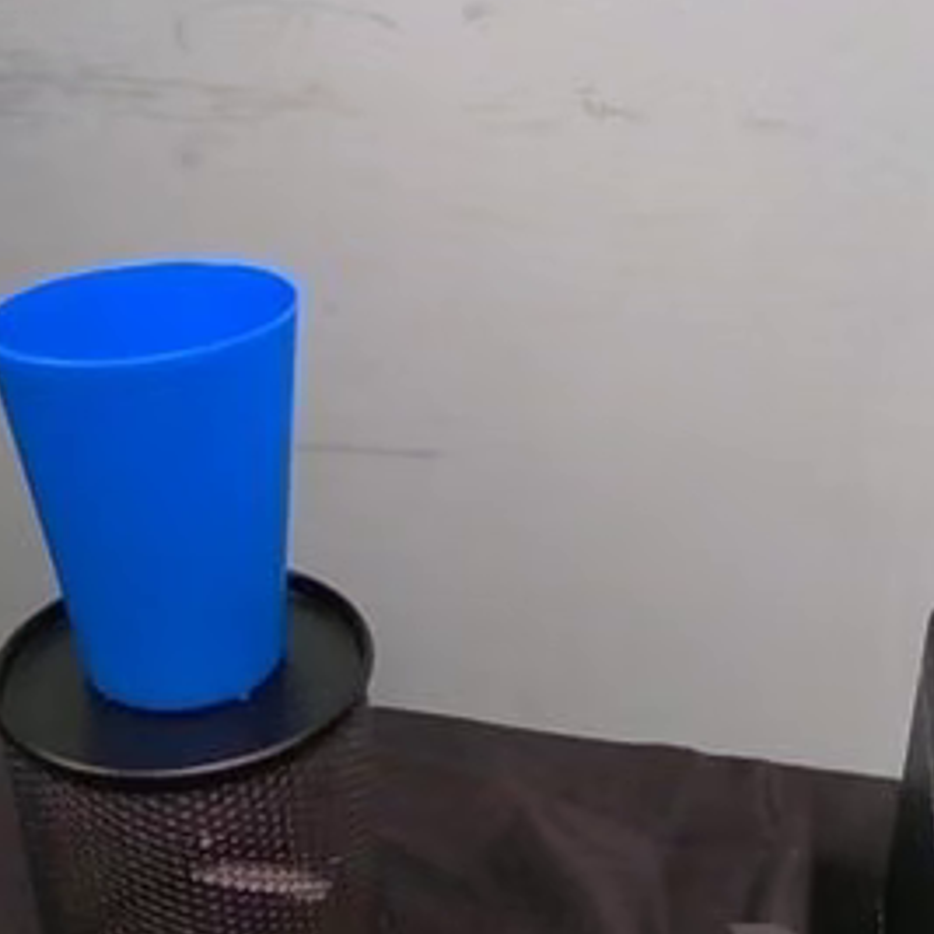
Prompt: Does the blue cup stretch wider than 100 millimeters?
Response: no

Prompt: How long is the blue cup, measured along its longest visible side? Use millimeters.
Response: approx. 94 millimeters

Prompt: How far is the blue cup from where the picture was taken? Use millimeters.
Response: approx. 244 millimeters

